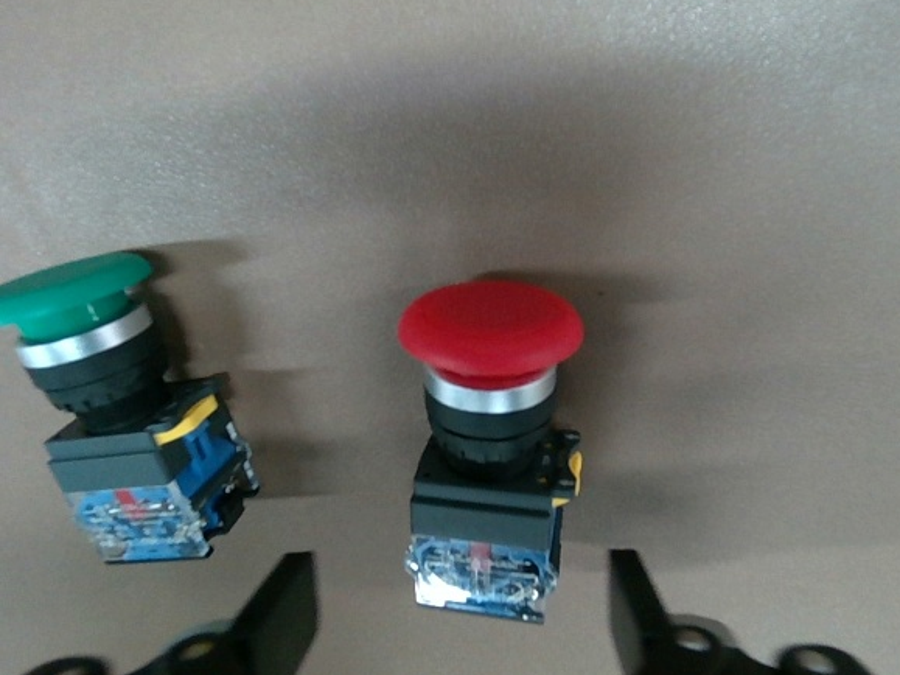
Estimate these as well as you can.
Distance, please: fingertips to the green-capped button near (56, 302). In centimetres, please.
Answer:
11.9 centimetres
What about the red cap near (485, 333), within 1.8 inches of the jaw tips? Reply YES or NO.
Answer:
NO
